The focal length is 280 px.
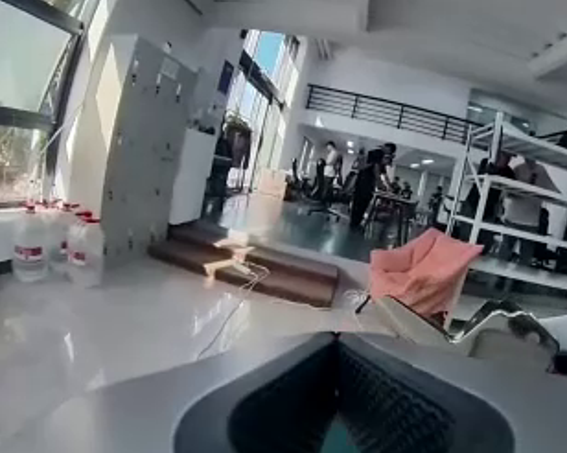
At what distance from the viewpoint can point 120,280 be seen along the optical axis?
6.915 feet

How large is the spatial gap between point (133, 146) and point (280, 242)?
1.801 meters

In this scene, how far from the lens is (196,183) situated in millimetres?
3096

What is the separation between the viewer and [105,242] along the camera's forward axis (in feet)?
6.886

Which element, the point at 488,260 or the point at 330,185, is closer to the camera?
the point at 488,260

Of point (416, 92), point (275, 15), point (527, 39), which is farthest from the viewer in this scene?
point (416, 92)

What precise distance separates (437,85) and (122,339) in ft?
19.381

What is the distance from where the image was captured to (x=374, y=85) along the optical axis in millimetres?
4771

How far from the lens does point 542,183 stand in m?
2.230

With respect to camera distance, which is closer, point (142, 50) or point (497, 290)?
point (142, 50)

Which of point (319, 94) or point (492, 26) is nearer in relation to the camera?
point (492, 26)

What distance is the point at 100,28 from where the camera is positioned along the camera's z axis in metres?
1.799

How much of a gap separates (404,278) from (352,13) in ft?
8.671

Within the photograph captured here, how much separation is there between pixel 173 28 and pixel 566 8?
3.652 metres

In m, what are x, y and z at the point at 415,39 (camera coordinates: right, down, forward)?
(1.308, -1.947, 2.268)

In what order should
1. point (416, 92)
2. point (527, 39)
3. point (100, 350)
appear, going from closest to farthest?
point (100, 350)
point (527, 39)
point (416, 92)

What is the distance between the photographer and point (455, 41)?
7.068ft

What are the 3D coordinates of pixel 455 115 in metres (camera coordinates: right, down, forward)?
(3.310, -2.161, 4.445)

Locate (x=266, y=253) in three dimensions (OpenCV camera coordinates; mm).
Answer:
(-182, 275, 2891)

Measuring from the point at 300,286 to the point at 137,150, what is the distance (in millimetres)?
1797

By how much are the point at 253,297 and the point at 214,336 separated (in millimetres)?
636

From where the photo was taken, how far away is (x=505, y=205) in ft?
8.556

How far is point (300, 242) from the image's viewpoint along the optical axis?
3363 mm
